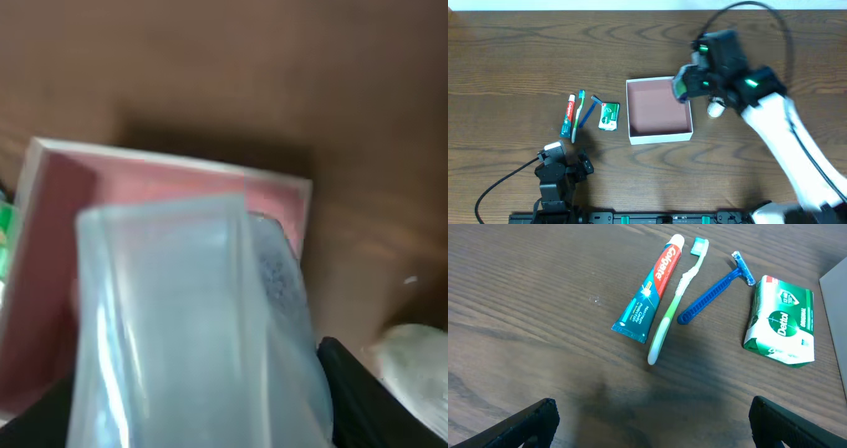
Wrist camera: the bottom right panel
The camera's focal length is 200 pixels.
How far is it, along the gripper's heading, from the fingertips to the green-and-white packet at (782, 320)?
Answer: Around 10.5cm.
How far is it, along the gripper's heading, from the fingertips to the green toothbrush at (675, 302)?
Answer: Around 14.0cm.
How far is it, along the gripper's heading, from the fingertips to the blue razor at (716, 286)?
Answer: Around 15.9cm.
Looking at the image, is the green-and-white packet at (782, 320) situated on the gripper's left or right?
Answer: Right.
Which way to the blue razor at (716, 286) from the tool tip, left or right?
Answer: Right.
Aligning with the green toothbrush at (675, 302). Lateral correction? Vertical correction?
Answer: Right by 2.9cm and up by 0.9cm.
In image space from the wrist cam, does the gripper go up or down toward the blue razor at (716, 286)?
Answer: Up.
